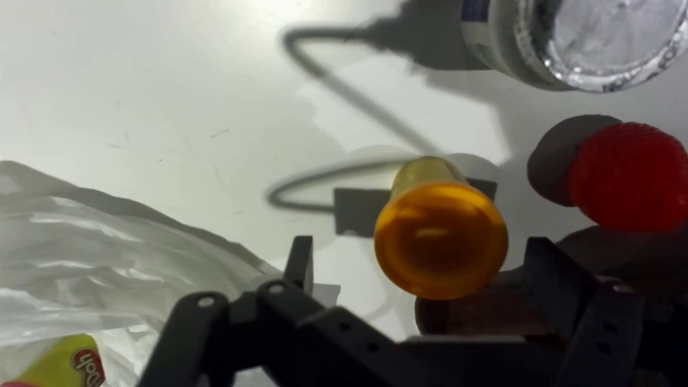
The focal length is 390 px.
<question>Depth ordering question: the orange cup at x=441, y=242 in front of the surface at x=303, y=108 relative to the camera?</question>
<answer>Yes</answer>
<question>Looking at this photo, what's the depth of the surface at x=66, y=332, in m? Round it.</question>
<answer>Maybe 0.16 m.</answer>
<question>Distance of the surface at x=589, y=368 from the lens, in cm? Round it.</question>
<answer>Maybe 8 cm.</answer>
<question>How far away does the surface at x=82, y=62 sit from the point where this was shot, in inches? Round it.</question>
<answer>The depth is 8 in.</answer>
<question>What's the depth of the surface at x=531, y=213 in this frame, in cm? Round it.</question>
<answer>It's 20 cm away.</answer>
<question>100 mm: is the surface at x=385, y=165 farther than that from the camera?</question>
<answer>Yes</answer>
